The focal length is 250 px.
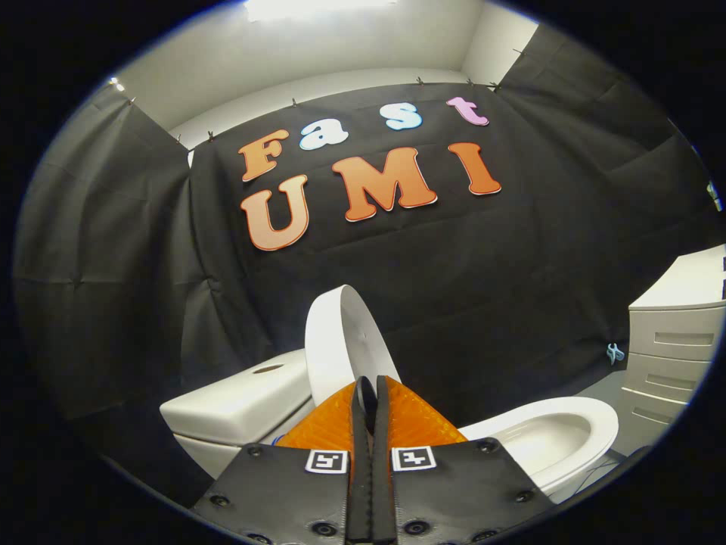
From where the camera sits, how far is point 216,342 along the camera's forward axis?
0.936 metres

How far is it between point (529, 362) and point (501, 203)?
84.7 centimetres

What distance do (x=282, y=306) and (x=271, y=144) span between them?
39.07 inches

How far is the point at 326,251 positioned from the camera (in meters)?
1.011

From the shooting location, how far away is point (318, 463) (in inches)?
2.28

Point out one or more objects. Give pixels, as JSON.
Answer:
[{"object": "toilet lid", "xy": [340, 341]}, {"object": "pale drawer cabinet", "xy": [682, 341]}, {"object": "oval bowl", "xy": [560, 435]}, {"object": "boxy tank", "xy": [234, 406]}]

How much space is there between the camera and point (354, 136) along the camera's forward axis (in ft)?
3.579

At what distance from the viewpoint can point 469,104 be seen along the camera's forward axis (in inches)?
42.99

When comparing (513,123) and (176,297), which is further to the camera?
(513,123)

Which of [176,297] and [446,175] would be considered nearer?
[176,297]

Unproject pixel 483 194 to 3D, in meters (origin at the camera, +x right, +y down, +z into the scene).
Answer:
(0.554, -0.419, 1.004)

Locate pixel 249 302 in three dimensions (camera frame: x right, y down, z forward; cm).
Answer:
(-53.6, 15.6, 107.4)

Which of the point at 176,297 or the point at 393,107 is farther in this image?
the point at 393,107

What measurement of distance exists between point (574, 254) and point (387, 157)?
1074 millimetres

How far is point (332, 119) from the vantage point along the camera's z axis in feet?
3.662

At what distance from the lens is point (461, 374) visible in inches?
34.96

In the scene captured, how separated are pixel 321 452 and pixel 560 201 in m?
1.449

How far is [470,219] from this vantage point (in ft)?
3.231
